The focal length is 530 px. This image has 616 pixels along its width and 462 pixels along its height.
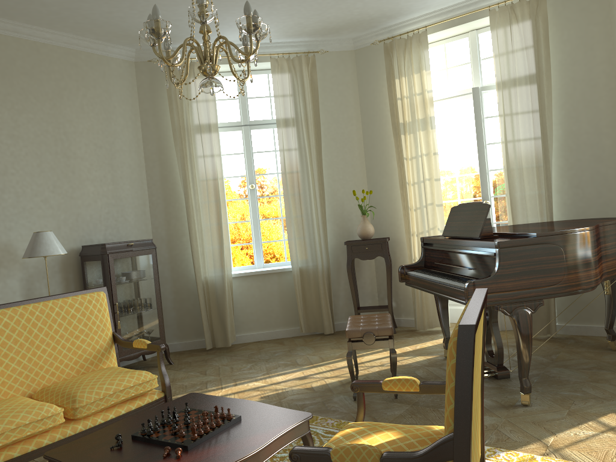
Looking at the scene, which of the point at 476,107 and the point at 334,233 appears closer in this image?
the point at 476,107

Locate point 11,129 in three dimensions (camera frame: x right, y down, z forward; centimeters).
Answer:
(-287, -98, 516)

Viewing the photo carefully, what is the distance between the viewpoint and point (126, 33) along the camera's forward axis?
226 inches

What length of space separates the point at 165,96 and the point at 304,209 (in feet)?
7.02

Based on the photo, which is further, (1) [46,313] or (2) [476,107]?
(2) [476,107]

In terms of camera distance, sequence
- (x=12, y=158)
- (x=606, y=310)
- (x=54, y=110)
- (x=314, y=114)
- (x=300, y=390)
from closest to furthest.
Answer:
(x=300, y=390) → (x=606, y=310) → (x=12, y=158) → (x=54, y=110) → (x=314, y=114)

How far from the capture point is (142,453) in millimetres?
2292

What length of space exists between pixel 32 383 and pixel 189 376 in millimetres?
2106

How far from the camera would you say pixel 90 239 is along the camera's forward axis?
5.74 meters

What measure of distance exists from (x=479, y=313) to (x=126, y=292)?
4.49 meters

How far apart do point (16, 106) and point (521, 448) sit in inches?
206

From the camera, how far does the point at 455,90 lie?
629 cm

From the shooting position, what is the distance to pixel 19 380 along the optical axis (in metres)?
3.21

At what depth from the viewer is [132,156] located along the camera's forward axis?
623 centimetres

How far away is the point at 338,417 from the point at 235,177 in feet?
12.5

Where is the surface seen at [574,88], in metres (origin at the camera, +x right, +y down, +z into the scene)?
(2.62, -1.41, 5.26)

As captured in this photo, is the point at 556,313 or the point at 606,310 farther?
the point at 556,313

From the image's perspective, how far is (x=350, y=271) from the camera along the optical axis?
20.7ft

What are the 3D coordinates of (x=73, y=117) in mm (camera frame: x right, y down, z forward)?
(-2499, -1206, 5674)

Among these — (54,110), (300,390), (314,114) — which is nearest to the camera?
(300,390)

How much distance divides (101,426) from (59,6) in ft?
12.7

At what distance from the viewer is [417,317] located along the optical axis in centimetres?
622

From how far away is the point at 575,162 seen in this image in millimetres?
5305
